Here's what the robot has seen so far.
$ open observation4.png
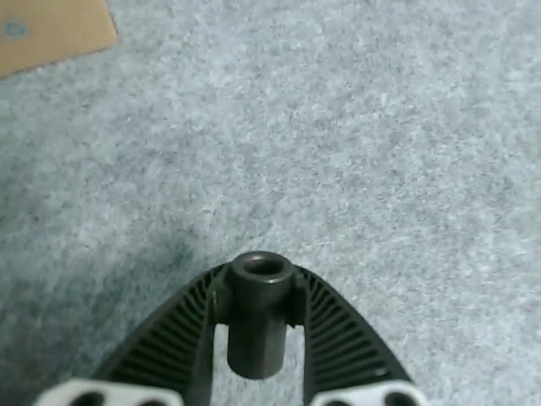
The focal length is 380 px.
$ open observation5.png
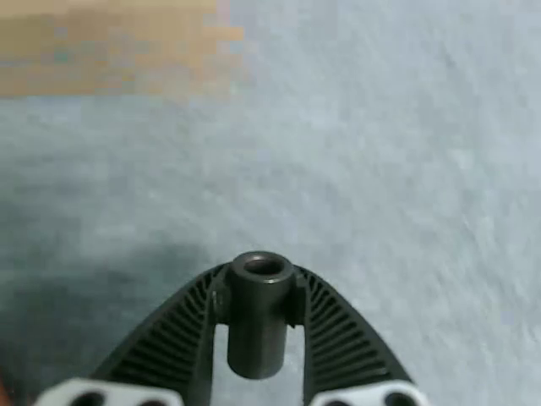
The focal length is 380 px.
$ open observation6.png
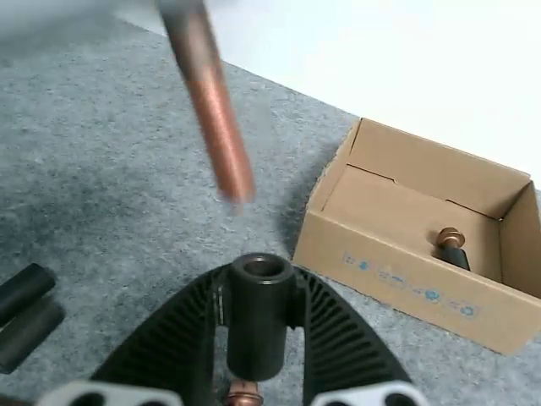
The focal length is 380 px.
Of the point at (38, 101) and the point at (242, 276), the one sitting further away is the point at (38, 101).
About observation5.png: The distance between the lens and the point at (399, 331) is 6.6 inches.
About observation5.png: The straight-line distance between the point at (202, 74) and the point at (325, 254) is 4.6 inches.
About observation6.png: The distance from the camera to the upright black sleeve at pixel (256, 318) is 4.5 inches.
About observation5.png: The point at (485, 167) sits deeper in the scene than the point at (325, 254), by 1.1 inches.
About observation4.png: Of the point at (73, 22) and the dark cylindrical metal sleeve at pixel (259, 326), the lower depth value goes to the dark cylindrical metal sleeve at pixel (259, 326).
